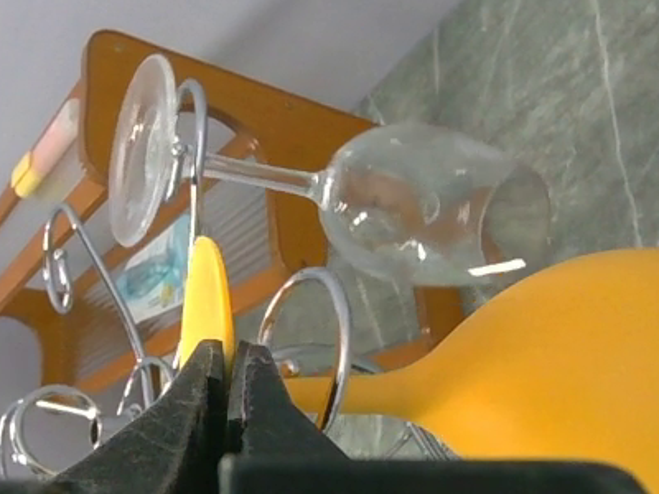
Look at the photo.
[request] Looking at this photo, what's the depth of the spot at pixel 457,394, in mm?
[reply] 177 mm
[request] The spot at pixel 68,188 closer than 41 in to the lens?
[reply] yes
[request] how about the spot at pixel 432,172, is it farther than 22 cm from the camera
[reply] yes
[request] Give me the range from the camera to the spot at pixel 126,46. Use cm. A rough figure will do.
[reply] 45 cm
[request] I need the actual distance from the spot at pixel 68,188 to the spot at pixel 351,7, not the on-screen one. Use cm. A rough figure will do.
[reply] 29 cm
